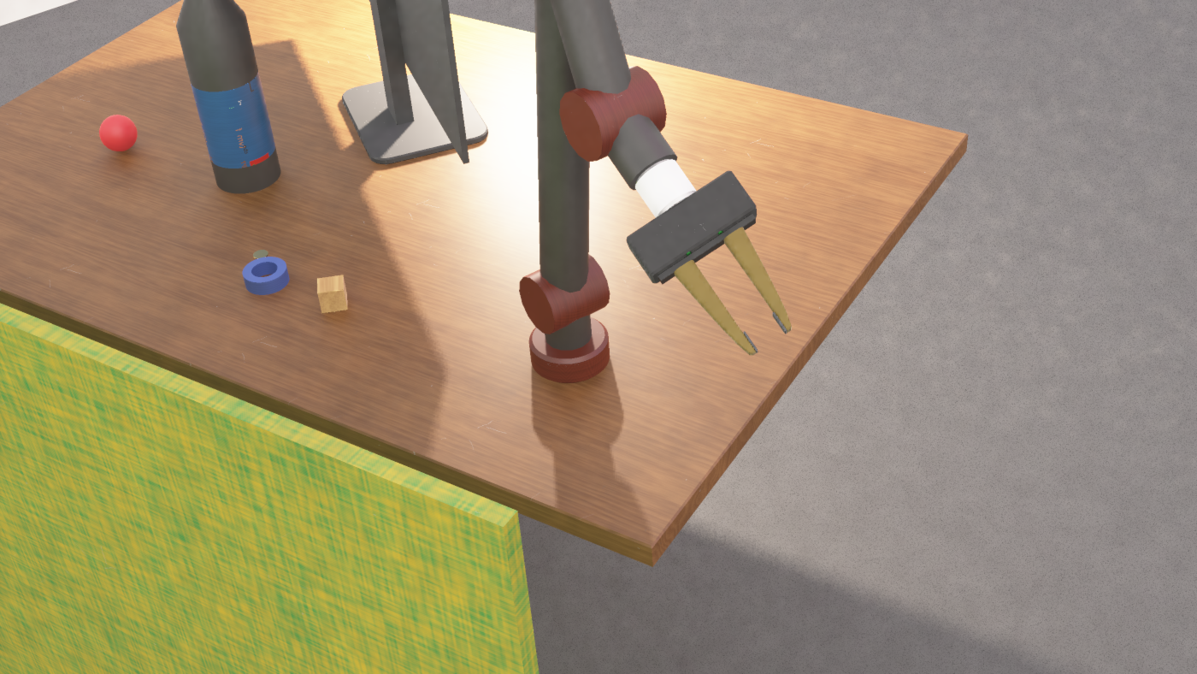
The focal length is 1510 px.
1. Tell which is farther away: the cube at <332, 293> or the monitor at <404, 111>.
the monitor
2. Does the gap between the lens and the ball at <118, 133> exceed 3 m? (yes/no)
no
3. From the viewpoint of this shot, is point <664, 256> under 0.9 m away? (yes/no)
no
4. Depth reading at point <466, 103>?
about 2.16 m
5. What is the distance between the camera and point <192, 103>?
about 2.23 m
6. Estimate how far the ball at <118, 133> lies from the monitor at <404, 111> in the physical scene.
about 0.40 m
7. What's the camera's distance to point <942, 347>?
about 2.87 m
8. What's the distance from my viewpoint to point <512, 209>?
about 1.96 m
